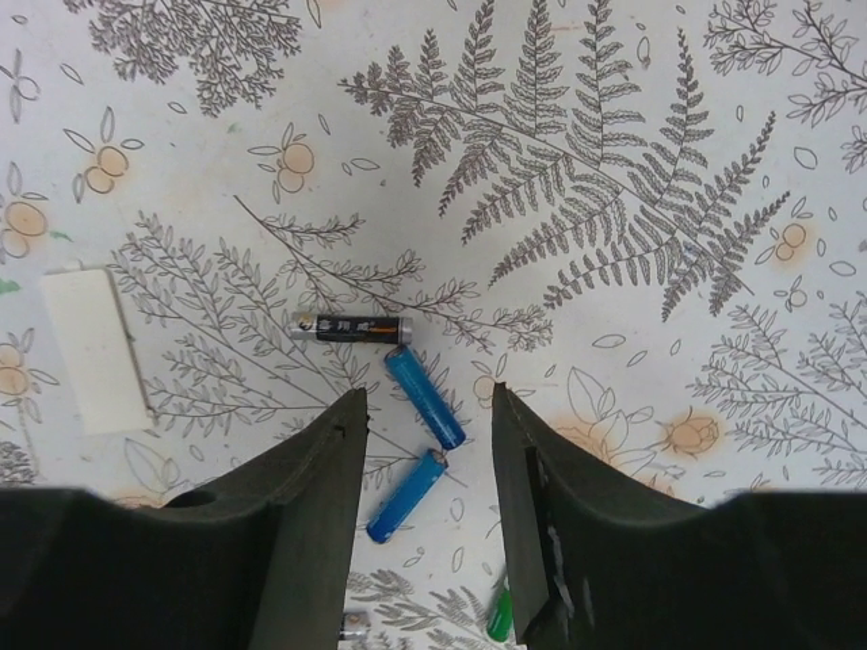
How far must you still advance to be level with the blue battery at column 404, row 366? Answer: 32 millimeters
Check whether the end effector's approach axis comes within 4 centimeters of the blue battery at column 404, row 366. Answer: yes
